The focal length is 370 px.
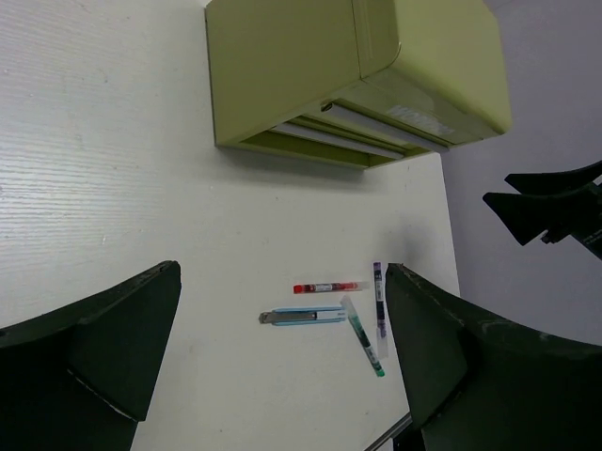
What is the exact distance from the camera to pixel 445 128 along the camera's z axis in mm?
393

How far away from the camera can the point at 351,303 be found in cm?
50.9

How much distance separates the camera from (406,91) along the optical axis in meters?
0.29

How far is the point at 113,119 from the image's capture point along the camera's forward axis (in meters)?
0.30

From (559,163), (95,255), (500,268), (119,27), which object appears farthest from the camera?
(500,268)

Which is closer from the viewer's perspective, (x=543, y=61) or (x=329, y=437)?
(x=329, y=437)

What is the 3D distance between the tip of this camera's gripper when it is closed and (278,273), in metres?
0.27

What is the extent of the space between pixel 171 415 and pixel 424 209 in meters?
0.57

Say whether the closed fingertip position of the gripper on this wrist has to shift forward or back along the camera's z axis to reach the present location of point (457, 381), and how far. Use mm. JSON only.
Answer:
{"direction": "back", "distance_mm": 67}

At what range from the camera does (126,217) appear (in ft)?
1.00

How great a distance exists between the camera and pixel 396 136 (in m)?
0.38

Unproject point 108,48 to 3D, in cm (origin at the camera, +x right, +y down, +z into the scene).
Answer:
(-15.7, -15.3, 30.9)

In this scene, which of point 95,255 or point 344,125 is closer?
point 95,255

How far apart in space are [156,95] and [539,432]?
358 millimetres

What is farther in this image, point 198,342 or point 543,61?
point 543,61

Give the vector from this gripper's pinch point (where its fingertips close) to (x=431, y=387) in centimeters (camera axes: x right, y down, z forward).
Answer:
(4.2, 2.6, -5.1)

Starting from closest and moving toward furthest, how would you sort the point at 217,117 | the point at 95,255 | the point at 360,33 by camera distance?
the point at 360,33 → the point at 95,255 → the point at 217,117

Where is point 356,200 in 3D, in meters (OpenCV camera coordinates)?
(0.092, -0.042, 0.547)

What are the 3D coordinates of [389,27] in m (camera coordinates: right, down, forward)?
(0.063, -0.132, 0.240)

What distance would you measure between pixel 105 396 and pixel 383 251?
20.84 inches

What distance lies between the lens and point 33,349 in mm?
67

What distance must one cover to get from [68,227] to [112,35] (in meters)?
0.17

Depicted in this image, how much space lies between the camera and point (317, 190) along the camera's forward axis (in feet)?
1.60

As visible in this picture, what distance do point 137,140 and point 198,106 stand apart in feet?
0.26

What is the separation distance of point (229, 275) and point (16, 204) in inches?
7.27

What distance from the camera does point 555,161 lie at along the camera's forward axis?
703 millimetres

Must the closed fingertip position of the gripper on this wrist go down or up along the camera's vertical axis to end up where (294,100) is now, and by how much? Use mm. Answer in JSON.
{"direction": "up", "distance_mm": 122}
